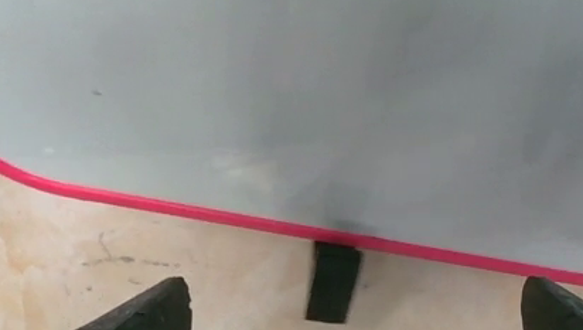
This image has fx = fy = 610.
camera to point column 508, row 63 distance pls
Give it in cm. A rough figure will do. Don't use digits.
nineteen centimetres
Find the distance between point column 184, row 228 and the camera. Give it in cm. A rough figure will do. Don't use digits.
twenty-one centimetres
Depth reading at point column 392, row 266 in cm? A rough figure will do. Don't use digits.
twenty centimetres
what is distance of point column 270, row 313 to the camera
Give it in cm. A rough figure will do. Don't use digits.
twenty-one centimetres
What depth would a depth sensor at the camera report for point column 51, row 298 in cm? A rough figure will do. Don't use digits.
twenty-two centimetres
